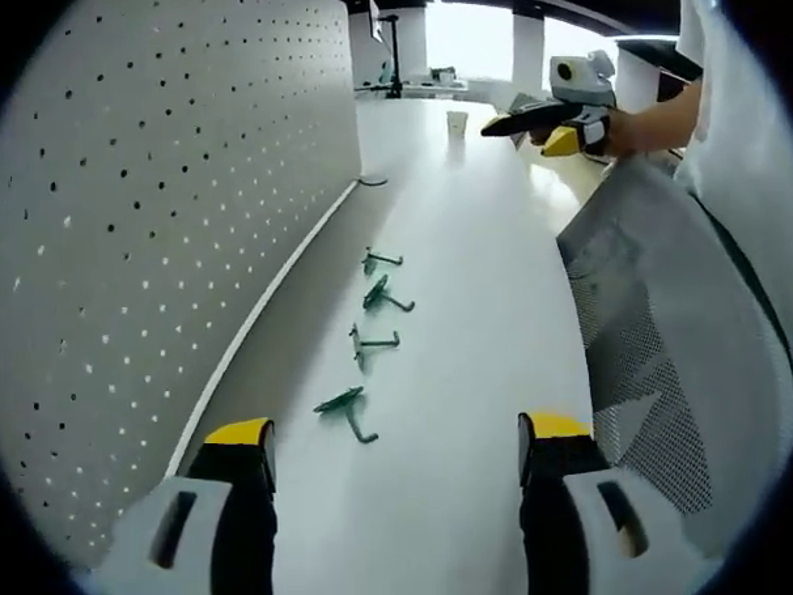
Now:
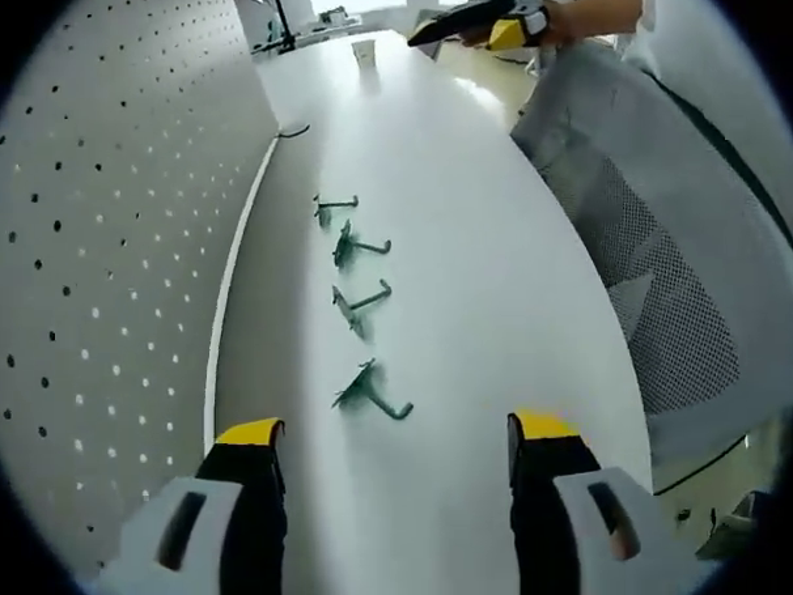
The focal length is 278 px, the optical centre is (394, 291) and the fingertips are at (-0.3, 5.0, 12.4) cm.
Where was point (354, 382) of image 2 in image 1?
[339, 398]
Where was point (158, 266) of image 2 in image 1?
[209, 268]
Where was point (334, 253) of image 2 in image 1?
[365, 297]
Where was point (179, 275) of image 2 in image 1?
[224, 282]
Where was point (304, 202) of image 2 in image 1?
[358, 247]
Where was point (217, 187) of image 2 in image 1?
[291, 208]
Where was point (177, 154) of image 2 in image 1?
[260, 164]
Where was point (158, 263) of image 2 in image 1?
[210, 266]
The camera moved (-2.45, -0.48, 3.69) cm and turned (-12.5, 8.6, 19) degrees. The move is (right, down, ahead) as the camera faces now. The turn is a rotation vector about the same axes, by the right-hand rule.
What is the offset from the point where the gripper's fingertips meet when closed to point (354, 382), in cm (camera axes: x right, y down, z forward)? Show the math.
Same point in image 1: (339, 398)
Lens distortion: too large to triangulate
Estimated depth ~ 18.4 cm
Right of the camera ~ -2.8 cm
Down from the camera ~ 6.3 cm
From the fingertips = (right, down, depth) - fingertips = (-2.8, 6.3, 18.4) - (-0.3, 5.0, 12.4) = (-2.5, 1.3, 6.0) cm
If I closed now, would that point be between the fingertips? no
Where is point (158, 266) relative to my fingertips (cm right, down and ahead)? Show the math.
Same point in image 1: (209, 268)
Lens distortion: too large to triangulate
Estimated depth ~ 15.0 cm
Right of the camera ~ -17.5 cm
Down from the camera ~ -1.9 cm
From the fingertips = (right, down, depth) - fingertips = (-17.5, -1.9, 15.0) - (-0.3, 5.0, 12.4) = (-17.2, -6.9, 2.6) cm
If I closed now, would that point be between the fingertips? no
